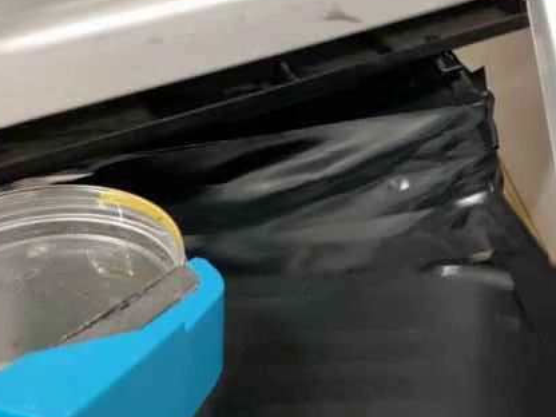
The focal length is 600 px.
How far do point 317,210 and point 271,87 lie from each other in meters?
0.066

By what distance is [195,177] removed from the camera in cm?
30.7

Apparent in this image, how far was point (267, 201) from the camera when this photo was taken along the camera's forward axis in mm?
303

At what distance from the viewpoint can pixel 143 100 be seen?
279 mm

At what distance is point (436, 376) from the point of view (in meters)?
0.221

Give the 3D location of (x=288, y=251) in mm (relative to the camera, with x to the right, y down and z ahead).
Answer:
(5, 21, 291)

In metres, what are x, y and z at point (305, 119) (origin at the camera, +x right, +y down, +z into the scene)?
(0.015, -0.047, 0.319)

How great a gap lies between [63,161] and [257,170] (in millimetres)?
92

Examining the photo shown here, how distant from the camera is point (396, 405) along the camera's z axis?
214mm

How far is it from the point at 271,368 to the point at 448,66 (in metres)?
0.194

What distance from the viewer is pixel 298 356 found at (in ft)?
0.767

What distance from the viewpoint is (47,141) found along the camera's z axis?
27.0cm

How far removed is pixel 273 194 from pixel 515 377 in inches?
5.46

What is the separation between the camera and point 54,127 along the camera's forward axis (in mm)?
272
